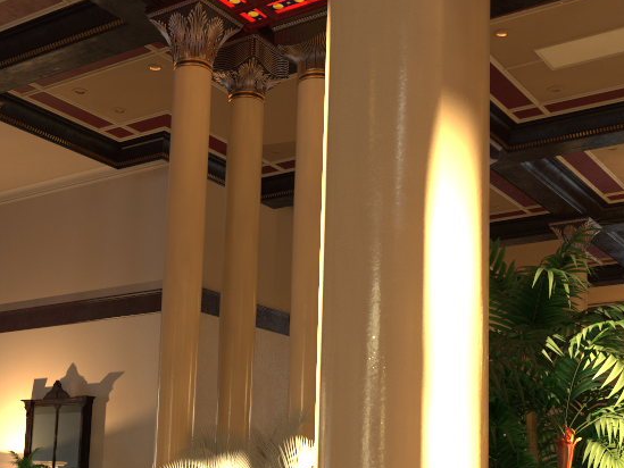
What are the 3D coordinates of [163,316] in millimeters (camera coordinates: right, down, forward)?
(-1296, 731, 8686)

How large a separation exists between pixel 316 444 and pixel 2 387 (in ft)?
46.2

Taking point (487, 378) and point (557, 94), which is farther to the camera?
point (557, 94)

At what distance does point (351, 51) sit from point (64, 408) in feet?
42.3

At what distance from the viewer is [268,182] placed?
48.7ft

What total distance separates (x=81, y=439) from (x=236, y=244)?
5.61 m

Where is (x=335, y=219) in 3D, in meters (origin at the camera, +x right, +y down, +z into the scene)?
(0.05, -0.03, 2.02)

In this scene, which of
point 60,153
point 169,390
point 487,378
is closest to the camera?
point 487,378

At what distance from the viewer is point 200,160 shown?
9.06m

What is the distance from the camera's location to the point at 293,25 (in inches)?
377

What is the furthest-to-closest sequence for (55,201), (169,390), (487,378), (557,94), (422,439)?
(55,201) → (557,94) → (169,390) → (487,378) → (422,439)

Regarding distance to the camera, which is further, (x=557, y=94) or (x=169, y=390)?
(x=557, y=94)

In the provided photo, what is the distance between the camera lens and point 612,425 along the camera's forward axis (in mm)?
2529

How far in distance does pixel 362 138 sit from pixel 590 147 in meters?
11.2

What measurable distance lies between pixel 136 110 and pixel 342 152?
10.8 metres

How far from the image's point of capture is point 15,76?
10900 millimetres

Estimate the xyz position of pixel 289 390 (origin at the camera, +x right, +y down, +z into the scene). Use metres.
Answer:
(-0.18, 1.40, 8.78)

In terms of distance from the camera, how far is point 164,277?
8809 millimetres

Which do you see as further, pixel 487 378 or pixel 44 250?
pixel 44 250

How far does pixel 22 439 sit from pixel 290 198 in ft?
17.6

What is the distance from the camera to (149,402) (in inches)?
524

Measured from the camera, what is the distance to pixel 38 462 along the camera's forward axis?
14141 millimetres

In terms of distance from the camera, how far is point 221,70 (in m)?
9.98
